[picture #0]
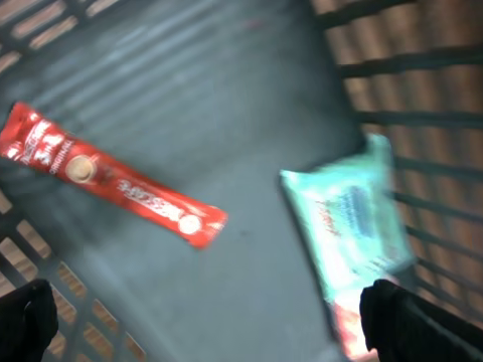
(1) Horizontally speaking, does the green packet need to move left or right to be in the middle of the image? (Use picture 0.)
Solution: left
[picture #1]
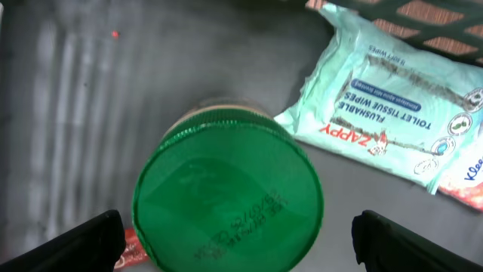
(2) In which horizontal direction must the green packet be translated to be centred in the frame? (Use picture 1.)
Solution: left
